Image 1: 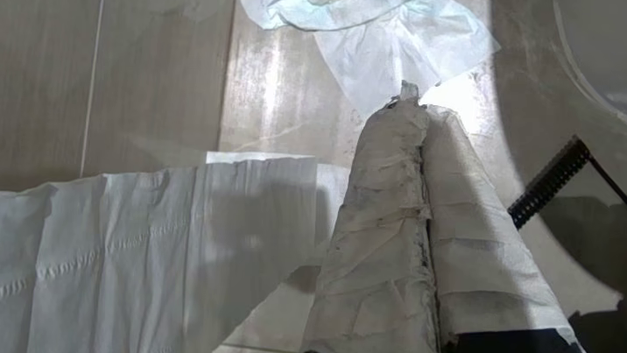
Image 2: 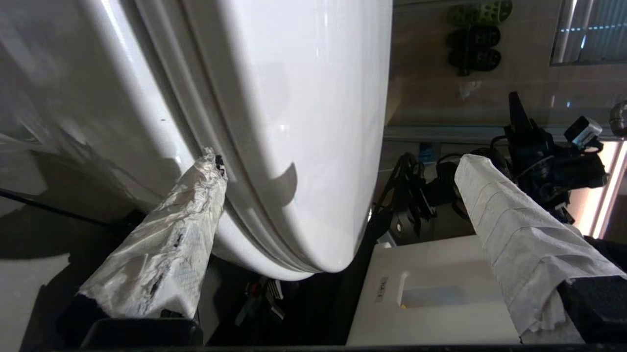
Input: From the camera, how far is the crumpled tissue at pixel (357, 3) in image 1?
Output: Looking through the camera, the crumpled tissue at pixel (357, 3) in image 1 is about 60.4 centimetres away.
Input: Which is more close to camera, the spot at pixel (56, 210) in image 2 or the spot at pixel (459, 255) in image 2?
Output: Between the spot at pixel (56, 210) in image 2 and the spot at pixel (459, 255) in image 2, the lens is nearest to the spot at pixel (459, 255) in image 2.
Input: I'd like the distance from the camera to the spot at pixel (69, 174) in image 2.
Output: The spot at pixel (69, 174) in image 2 lies at roughly 50.0 centimetres from the camera.
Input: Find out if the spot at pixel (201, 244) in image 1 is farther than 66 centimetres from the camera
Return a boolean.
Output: False
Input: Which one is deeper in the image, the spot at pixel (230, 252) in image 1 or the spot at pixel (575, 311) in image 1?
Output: Between the spot at pixel (575, 311) in image 1 and the spot at pixel (230, 252) in image 1, the more distant from the lens is the spot at pixel (575, 311) in image 1.
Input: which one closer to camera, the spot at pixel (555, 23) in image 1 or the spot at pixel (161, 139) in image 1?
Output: Comparing the spot at pixel (555, 23) in image 1 with the spot at pixel (161, 139) in image 1, the nearer to the camera is the spot at pixel (161, 139) in image 1.
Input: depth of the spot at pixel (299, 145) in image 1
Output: The distance between the lens and the spot at pixel (299, 145) in image 1 is 62.8 centimetres.
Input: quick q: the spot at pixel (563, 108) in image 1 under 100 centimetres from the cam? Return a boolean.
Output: True
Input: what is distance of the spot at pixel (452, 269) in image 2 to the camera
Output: Measured from the camera, the spot at pixel (452, 269) in image 2 is 38.0 centimetres away.
